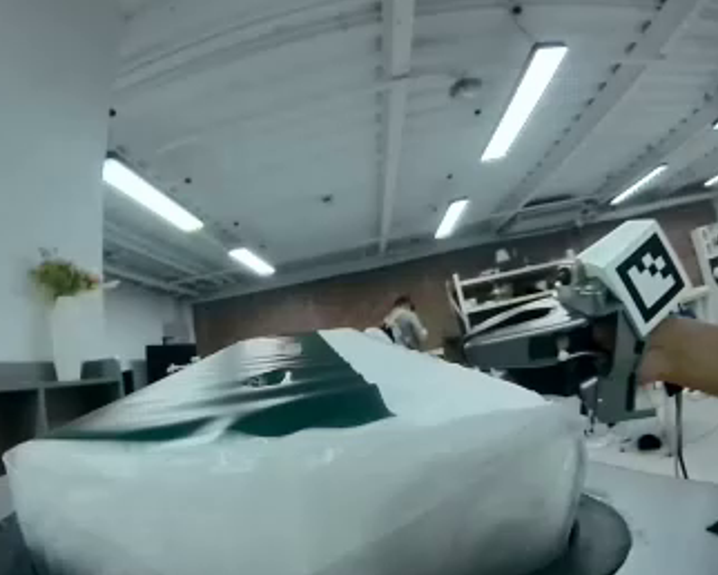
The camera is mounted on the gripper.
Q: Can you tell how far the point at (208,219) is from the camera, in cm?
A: about 345.7 cm
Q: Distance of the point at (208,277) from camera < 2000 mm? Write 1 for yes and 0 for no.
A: 0
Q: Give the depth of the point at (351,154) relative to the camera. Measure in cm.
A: about 297.5 cm
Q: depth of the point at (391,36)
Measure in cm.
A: about 151.4 cm
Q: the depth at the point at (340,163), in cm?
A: about 307.7 cm
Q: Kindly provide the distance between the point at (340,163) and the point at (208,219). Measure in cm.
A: about 160.1 cm
